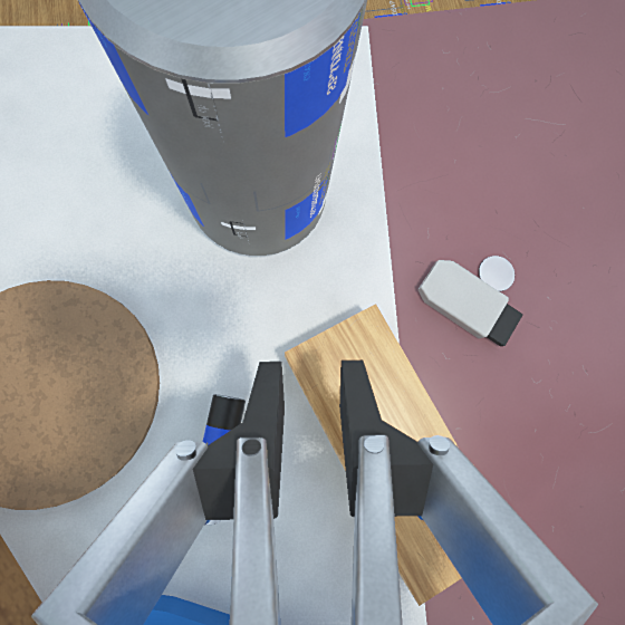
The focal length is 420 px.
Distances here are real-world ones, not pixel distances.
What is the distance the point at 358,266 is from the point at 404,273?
23 mm

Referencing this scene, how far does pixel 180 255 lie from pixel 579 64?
0.796ft

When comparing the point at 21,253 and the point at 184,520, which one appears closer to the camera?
the point at 184,520

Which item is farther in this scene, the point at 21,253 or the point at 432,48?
the point at 432,48

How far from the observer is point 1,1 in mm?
1073

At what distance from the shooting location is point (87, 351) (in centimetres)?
18.4

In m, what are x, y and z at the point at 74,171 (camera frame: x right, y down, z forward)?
(-0.115, -0.068, 0.203)

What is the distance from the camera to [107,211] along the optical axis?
0.201m

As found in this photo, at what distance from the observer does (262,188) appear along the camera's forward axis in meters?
0.132

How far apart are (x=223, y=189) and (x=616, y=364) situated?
0.659ft

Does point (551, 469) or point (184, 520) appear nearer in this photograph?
point (184, 520)

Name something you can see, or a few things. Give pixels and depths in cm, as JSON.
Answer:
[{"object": "block", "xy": [395, 409], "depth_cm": 17.0}, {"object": "coaster", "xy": [69, 392], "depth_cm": 18.1}, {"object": "coin", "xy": [497, 272], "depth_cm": 20.7}, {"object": "plug", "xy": [469, 301], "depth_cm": 19.7}, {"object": "can", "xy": [239, 104], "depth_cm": 9.2}]

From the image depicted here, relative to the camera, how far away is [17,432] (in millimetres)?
176

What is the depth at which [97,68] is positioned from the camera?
0.702 feet

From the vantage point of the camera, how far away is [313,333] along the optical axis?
0.196 m

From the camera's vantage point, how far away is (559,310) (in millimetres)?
208

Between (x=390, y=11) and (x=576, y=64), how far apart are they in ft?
3.718

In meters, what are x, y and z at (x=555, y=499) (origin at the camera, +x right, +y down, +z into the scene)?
(0.110, 0.085, 0.191)
